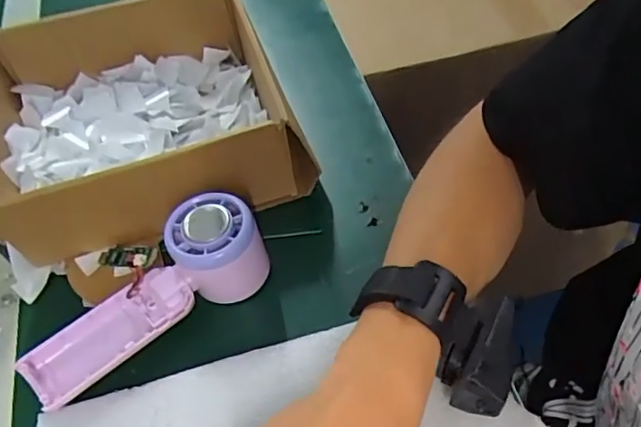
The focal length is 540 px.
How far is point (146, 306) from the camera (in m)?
0.325
